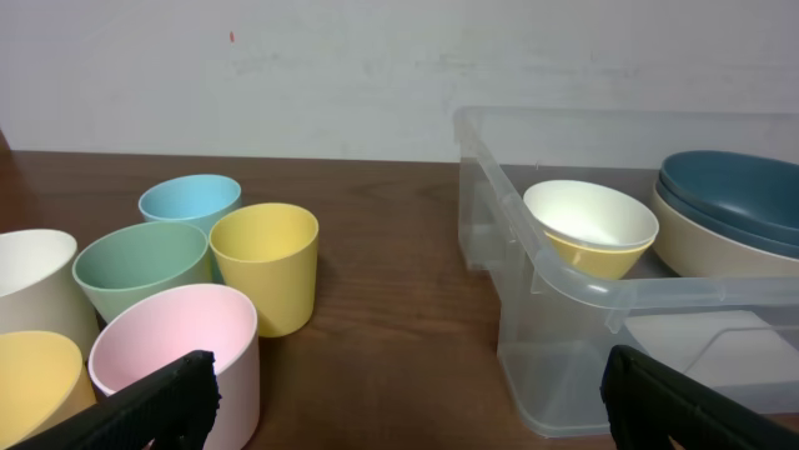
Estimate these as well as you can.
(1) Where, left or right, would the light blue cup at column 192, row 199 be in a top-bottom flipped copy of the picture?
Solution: left
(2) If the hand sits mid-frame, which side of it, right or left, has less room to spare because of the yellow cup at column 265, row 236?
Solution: left
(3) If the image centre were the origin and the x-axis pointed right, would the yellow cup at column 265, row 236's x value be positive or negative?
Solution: negative
